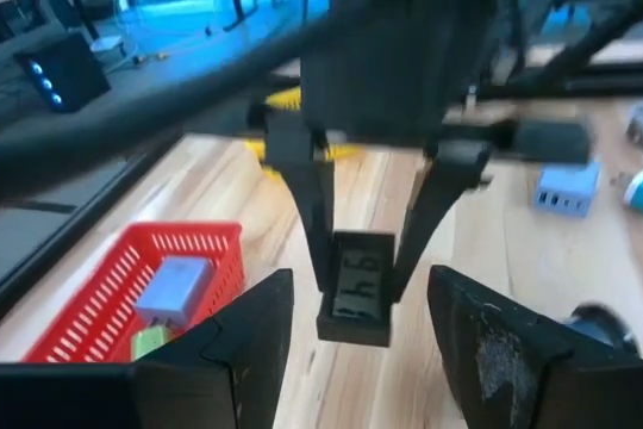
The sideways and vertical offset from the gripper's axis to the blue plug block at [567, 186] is 19.7 centimetres right and 3.3 centimetres down.
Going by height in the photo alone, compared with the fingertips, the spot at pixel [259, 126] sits higher.
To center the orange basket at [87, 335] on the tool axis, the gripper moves 19.6 centimetres left and 12.8 centimetres down.
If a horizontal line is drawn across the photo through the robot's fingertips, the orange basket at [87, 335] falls below it.
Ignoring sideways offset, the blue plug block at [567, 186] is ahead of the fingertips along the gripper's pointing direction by 22.9 centimetres.
